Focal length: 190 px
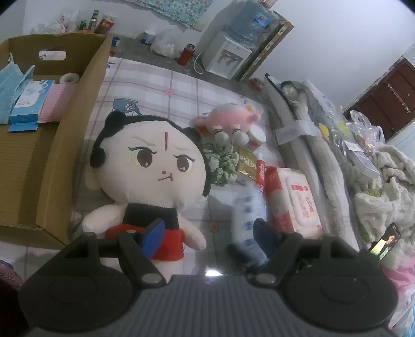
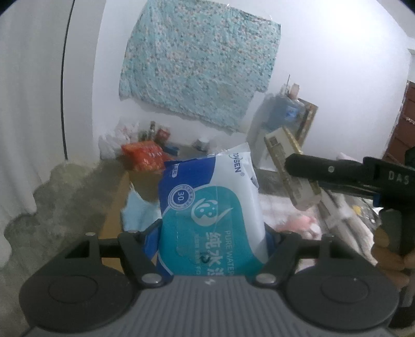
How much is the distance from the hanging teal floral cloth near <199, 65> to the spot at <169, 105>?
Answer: roughly 48.0 centimetres
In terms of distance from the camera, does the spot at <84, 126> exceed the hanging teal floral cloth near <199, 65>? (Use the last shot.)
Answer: no
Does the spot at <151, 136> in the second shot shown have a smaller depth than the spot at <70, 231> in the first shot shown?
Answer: no
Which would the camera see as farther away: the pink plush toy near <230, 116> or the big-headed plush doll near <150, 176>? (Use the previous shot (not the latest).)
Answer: the pink plush toy
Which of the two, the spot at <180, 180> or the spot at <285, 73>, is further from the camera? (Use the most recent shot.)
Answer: the spot at <285, 73>
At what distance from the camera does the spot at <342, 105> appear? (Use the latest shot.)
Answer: roughly 169.5 centimetres
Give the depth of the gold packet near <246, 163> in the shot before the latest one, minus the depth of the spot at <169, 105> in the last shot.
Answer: -134.3 centimetres
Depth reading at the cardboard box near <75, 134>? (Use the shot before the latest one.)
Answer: roughly 21.0 centimetres
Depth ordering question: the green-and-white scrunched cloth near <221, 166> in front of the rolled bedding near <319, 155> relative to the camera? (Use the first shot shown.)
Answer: yes
